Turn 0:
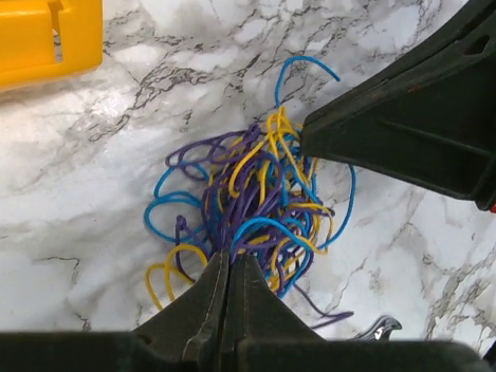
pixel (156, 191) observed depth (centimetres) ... 19
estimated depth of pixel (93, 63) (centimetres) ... 15
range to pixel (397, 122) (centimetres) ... 18
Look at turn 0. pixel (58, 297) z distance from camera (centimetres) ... 17
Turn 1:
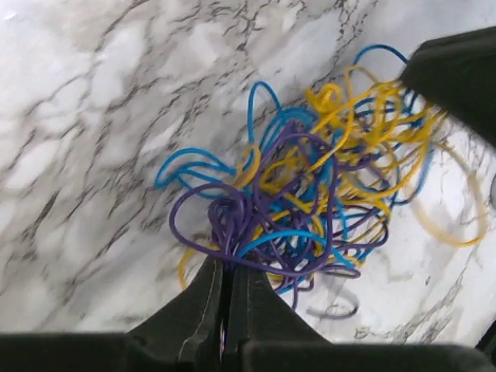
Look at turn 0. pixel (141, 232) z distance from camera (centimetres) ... 19
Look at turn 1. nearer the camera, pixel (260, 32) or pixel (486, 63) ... pixel (486, 63)
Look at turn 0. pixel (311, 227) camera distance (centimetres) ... 21
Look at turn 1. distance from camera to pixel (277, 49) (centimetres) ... 20
